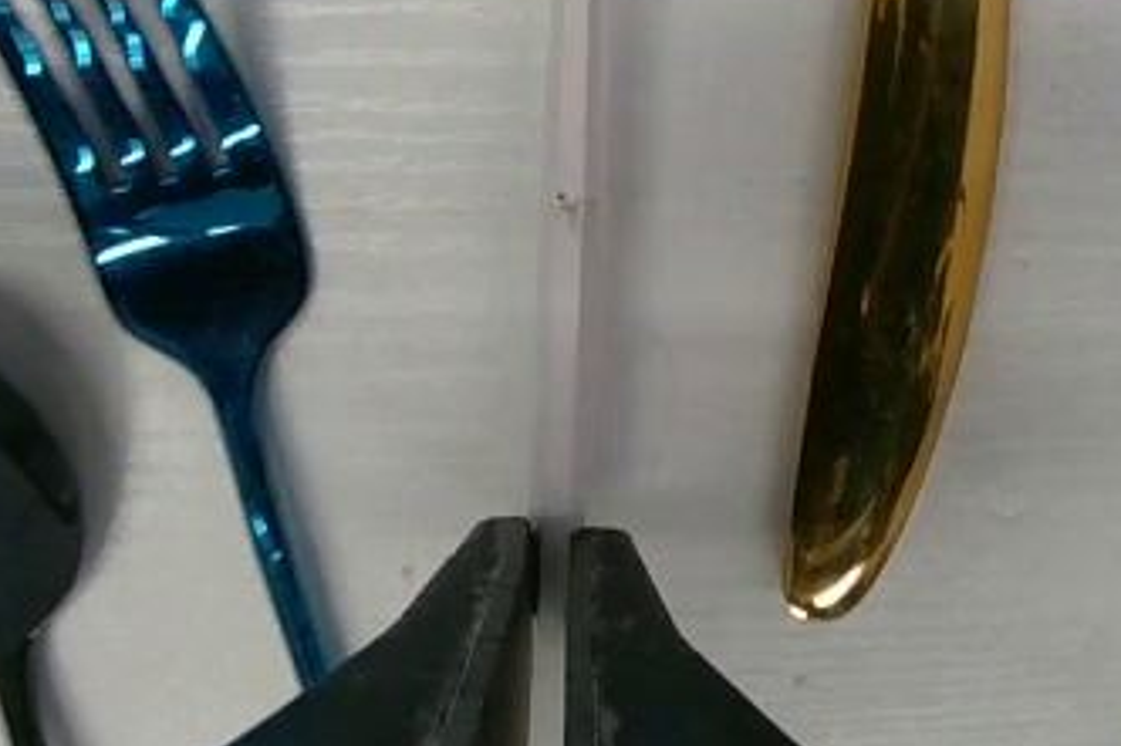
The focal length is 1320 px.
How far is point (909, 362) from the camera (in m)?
0.15
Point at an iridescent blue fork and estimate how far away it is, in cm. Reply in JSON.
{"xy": [187, 214], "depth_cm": 14.1}
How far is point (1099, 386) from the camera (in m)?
0.15
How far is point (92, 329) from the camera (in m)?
0.15
